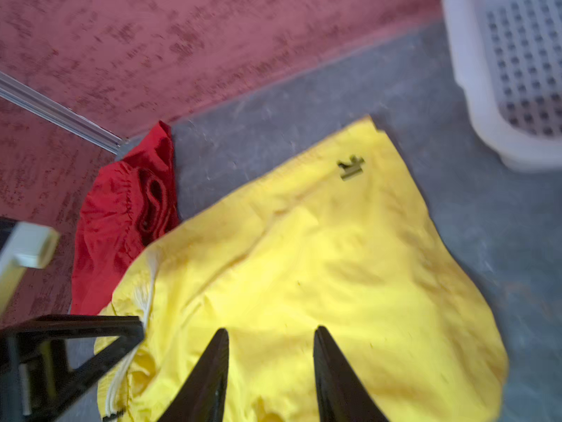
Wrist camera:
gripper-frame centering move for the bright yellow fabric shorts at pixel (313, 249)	Right: 5.7 cm / down: 8.7 cm.
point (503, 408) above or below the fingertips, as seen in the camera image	Below.
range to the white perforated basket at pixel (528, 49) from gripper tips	35.5 cm.
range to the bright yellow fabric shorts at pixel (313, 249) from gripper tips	20.3 cm.
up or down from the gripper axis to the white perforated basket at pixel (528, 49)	Up.
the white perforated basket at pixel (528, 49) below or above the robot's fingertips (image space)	Above.
